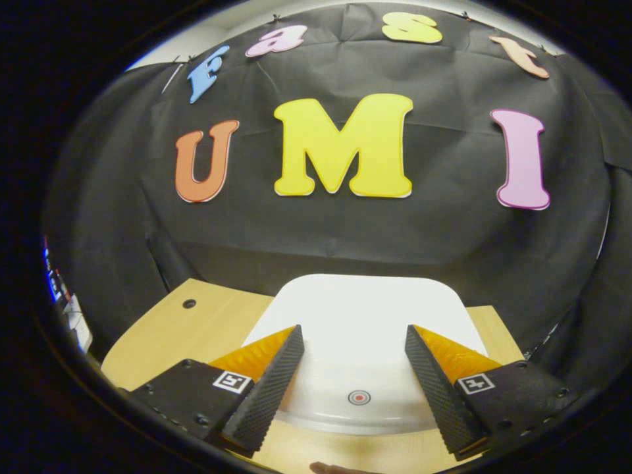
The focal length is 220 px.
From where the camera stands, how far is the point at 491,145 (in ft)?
1.031

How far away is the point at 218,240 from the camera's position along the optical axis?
0.664m

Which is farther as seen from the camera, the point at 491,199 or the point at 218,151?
the point at 218,151

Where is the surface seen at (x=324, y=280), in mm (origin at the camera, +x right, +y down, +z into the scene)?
(10, 60, 252)

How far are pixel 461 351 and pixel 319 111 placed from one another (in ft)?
1.879

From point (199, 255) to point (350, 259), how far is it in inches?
22.78

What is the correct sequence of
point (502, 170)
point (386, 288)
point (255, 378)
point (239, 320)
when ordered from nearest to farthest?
point (255, 378) < point (386, 288) < point (502, 170) < point (239, 320)

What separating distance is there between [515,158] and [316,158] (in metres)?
0.496

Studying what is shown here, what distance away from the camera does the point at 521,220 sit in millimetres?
332

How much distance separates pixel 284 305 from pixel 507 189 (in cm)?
53.0

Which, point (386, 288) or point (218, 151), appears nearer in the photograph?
point (386, 288)

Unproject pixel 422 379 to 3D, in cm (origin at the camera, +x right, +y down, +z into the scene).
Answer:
(5.7, 9.5, 8.3)

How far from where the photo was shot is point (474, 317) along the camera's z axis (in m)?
0.445

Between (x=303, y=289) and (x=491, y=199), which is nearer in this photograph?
(x=303, y=289)

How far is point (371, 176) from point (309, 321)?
0.395m

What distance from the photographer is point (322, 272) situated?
0.587m

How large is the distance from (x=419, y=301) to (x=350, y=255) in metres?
0.349

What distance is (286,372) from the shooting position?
10.2 centimetres

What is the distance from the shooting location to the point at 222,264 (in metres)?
0.700

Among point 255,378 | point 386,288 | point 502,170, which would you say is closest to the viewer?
point 255,378

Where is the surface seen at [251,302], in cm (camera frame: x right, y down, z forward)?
(-22.3, 24.1, 64.9)

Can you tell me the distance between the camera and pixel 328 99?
0.426 meters

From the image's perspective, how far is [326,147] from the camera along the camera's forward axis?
1.549 feet
